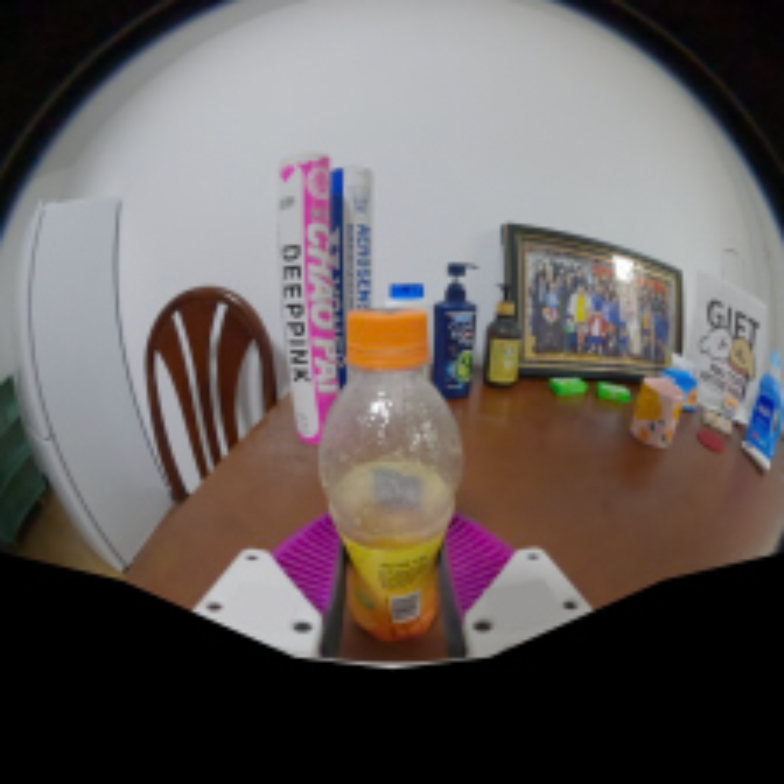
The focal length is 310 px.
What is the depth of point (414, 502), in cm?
10.3
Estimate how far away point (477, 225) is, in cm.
62.7
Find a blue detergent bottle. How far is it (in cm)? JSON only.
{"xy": [456, 316], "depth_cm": 49.9}
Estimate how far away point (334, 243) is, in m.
0.40
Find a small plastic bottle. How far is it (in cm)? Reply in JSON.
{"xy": [390, 449], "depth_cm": 10.1}
